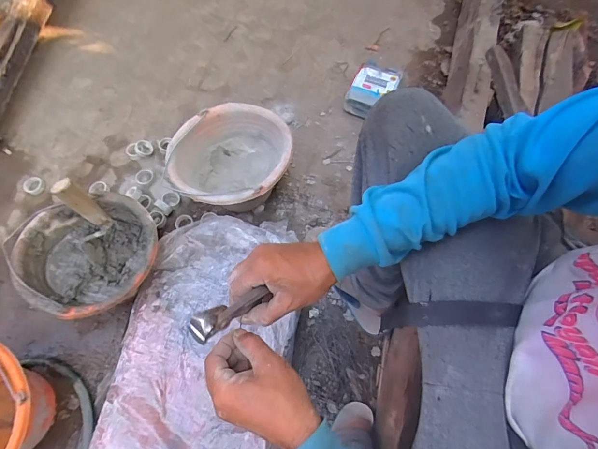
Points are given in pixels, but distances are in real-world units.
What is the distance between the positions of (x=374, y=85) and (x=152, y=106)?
622 mm

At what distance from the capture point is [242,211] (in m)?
0.880

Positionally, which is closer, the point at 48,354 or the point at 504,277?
the point at 504,277

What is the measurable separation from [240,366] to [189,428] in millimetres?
378

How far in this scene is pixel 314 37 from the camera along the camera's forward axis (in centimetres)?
111.5

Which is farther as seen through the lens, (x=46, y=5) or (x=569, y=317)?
(x=46, y=5)

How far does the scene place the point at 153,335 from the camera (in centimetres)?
71.8

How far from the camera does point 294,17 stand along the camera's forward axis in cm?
117.1

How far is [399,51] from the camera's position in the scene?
1062 mm

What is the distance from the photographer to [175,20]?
1188 millimetres

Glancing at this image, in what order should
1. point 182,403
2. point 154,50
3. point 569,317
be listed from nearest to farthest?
point 569,317 < point 182,403 < point 154,50

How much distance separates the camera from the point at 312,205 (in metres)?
0.889

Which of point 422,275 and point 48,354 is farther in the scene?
point 48,354

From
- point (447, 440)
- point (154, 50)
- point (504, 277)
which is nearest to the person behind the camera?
point (447, 440)

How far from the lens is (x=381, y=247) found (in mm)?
373

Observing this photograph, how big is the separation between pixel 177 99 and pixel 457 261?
904 millimetres

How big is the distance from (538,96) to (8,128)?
54.39 inches

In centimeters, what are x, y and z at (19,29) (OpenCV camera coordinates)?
(-76.7, -53.7, 101.1)

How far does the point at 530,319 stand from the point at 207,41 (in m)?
1.143

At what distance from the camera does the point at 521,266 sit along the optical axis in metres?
0.430

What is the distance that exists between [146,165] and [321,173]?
45.9cm

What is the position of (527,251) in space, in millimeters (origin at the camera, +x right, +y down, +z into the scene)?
(291, 34, 439)

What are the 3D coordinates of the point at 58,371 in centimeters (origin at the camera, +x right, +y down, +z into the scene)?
(-49.2, 30.2, 75.1)
